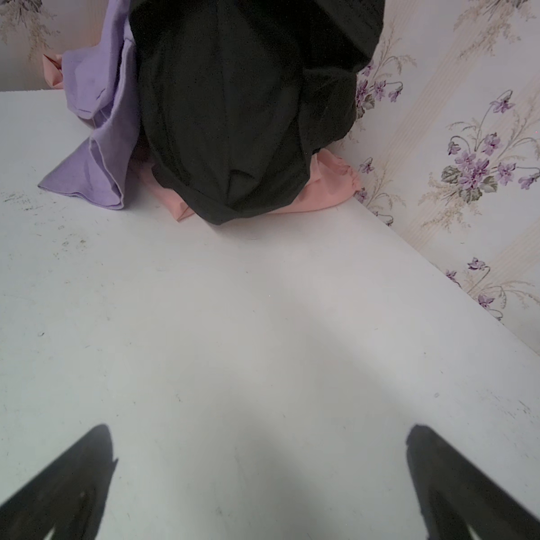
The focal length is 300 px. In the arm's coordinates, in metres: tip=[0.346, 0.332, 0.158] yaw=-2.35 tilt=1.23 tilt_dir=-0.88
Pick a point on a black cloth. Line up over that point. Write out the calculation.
Black cloth: pixel (247, 68)
Spot straight below the gripper: (195, 509)
Error right in the image ≈ -0.011 m (measured parallel to the ground, though from here the point appears right of the landing spot)
Error up in the image ≈ 0.263 m
Image right, in the arm's axes = (cos(yaw), sin(yaw)) = (cos(-2.35), sin(-2.35)) = (-0.703, -0.711)
Image up, in the arm's axes = (-sin(yaw), cos(yaw)) = (0.711, -0.703)
Move = error right · image right + error up · image up = -0.011 · (-0.703, -0.711) + 0.263 · (0.711, -0.703) = (0.195, -0.177) m
Target = tip + move = (0.346, 0.332) + (0.195, -0.177) = (0.541, 0.155) m
Distance to move = √(0.195² + (-0.177)²) = 0.263 m
Lined up before moving (within 0.02 m)? 0.263 ≥ 0.02, so no
